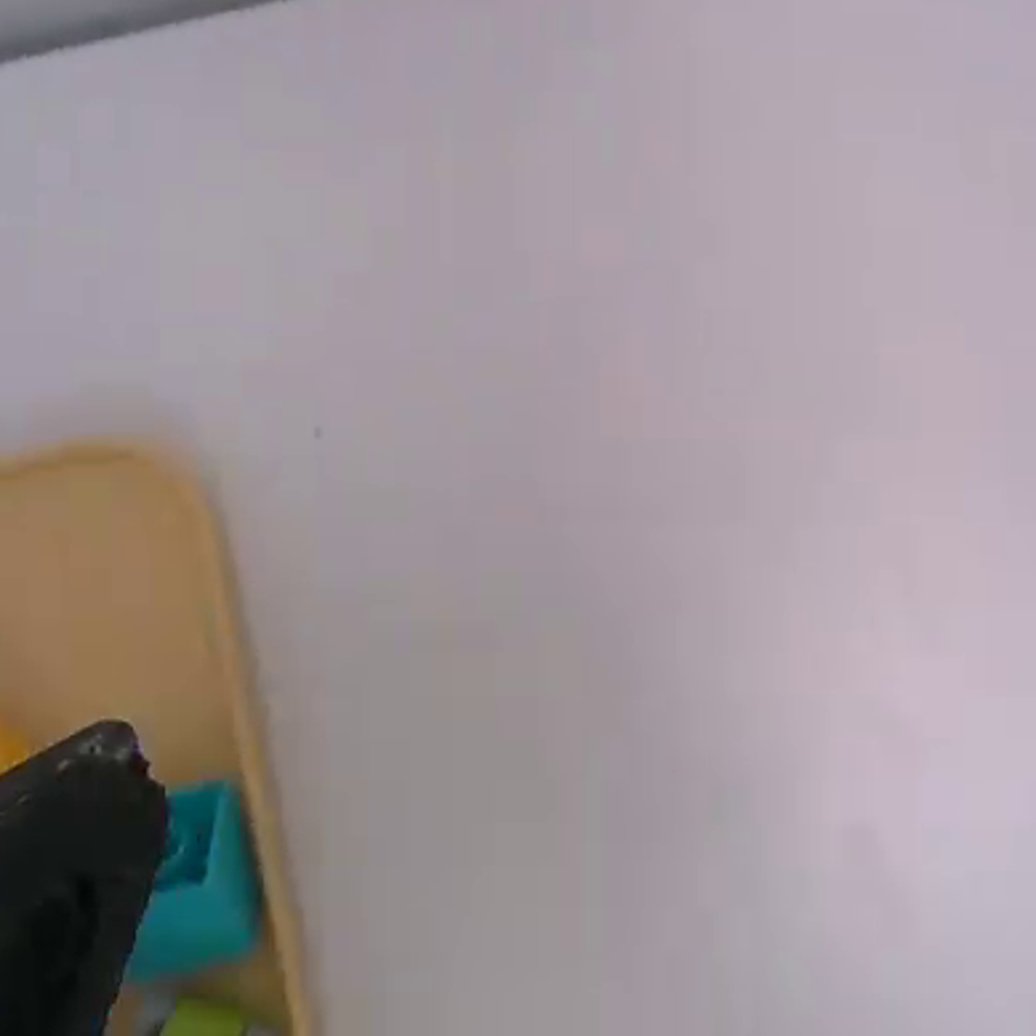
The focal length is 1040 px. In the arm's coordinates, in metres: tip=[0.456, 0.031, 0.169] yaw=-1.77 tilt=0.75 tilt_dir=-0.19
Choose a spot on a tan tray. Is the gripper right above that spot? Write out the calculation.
Tan tray: at (22, 555)
Spot straight below the gripper: (656, 745)
Error right in the picture ≈ -0.176 m
Error up in the picture ≈ 0.051 m
Picture right, in the arm's axes = (cos(yaw), sin(yaw)) = (cos(-1.77), sin(-1.77)) = (-0.198, -0.980)
Picture up, in the arm's axes = (-sin(yaw), cos(yaw)) = (0.980, -0.198)
Move = error right · picture right + error up · picture up = -0.176 · (-0.198, -0.980) + 0.051 · (0.980, -0.198) = (0.085, 0.162) m
Target = tip + move = (0.456, 0.031) + (0.085, 0.162) = (0.541, 0.193) m
Length of the move = √(0.085² + 0.162²) = 0.183 m
Lined up (within 0.02 m)? 0.183 ≥ 0.02, so no
